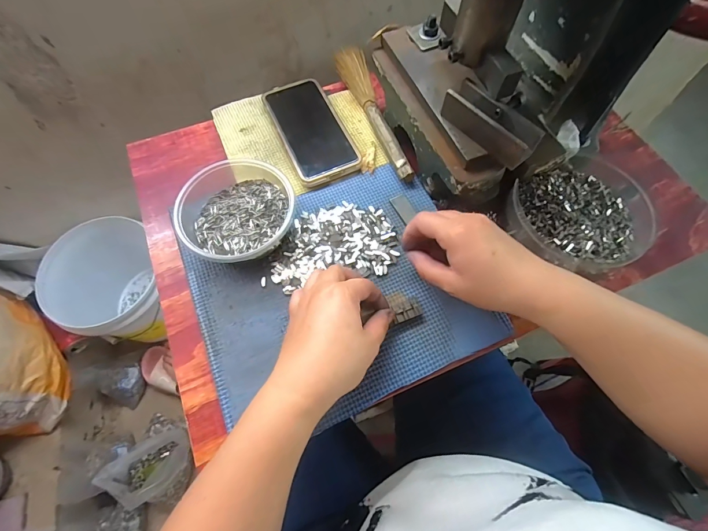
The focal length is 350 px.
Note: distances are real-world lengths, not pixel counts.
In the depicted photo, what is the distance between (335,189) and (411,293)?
15.1 centimetres

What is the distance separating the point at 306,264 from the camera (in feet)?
1.179

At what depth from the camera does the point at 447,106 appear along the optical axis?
33.5 cm

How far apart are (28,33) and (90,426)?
2.718ft

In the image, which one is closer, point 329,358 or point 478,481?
point 329,358

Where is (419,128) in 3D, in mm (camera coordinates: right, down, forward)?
(68, -141, 364)

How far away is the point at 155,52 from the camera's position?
53.6cm

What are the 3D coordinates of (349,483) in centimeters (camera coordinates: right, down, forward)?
(-0.6, 25.9, 42.0)

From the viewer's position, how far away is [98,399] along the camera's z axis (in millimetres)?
889

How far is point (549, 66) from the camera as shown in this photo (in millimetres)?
355

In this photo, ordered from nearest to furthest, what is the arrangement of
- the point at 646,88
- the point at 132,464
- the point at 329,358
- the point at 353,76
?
the point at 329,358 → the point at 353,76 → the point at 646,88 → the point at 132,464

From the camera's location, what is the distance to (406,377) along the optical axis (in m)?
0.328

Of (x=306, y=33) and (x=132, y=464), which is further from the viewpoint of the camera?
(x=132, y=464)

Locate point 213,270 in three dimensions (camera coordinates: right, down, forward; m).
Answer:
(-0.145, 0.006, 0.366)

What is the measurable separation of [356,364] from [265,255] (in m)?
0.167

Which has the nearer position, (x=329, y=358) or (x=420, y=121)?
(x=329, y=358)

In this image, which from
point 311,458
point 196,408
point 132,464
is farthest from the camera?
point 132,464

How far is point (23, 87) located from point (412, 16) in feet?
2.023

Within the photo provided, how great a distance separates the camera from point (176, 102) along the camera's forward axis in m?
0.616

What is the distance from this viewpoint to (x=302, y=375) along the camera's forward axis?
0.772ft

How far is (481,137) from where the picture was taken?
0.323 m

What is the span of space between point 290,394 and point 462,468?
0.236 m

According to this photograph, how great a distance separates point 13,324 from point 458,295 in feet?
2.886
